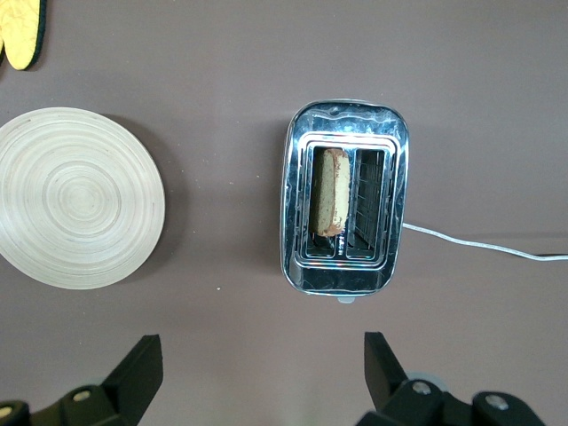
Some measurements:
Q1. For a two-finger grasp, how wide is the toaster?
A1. 0.156 m.

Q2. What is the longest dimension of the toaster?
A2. 0.248 m.

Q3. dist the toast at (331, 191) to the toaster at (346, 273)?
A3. 0.117 m.

